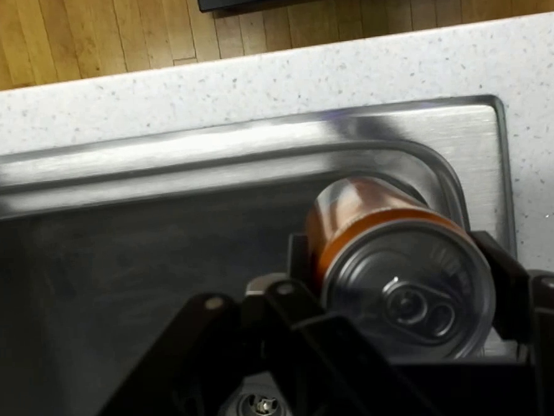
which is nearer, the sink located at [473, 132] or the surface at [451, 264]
the surface at [451, 264]

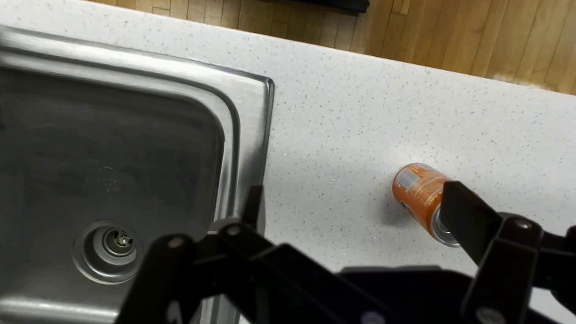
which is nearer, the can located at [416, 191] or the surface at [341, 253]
the can located at [416, 191]

